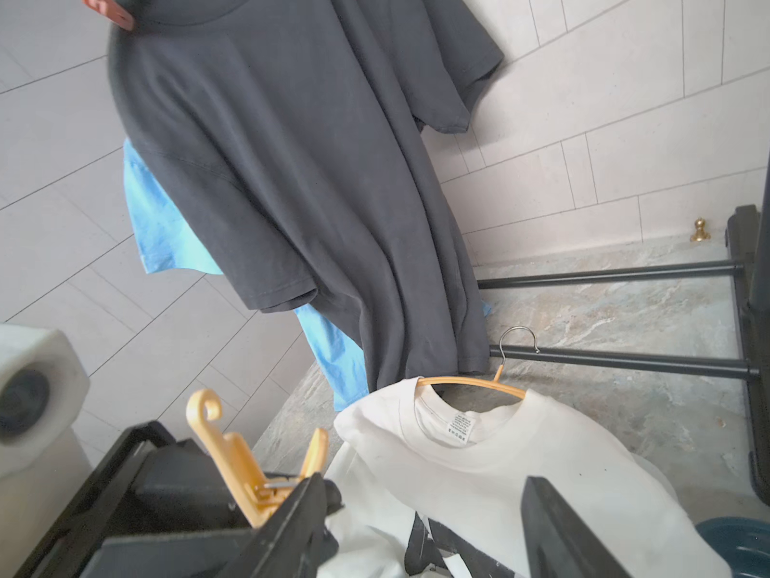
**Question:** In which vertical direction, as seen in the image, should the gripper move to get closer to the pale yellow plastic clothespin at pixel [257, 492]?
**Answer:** Down.

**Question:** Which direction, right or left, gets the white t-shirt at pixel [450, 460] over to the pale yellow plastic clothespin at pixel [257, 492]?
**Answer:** Left.

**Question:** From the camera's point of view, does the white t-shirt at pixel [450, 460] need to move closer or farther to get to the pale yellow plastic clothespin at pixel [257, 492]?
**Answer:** Closer.

